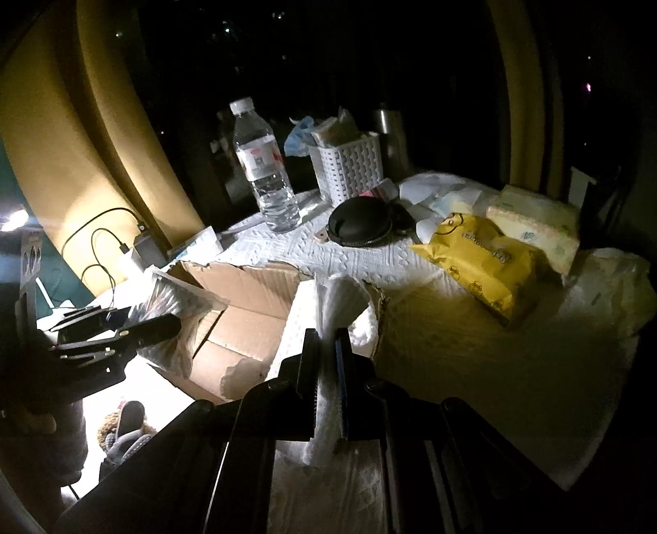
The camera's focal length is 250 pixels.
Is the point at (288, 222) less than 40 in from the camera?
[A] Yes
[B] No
[A] Yes

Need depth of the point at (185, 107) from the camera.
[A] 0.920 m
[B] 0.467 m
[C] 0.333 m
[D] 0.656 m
[C] 0.333 m

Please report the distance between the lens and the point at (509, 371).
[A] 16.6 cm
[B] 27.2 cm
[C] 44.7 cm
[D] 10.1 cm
[A] 16.6 cm

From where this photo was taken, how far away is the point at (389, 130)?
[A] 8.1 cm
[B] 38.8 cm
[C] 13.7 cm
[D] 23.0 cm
[B] 38.8 cm

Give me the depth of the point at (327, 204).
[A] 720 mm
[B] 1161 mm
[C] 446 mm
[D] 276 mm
[C] 446 mm

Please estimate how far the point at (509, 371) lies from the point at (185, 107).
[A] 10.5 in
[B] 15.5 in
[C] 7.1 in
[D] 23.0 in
[D] 23.0 in

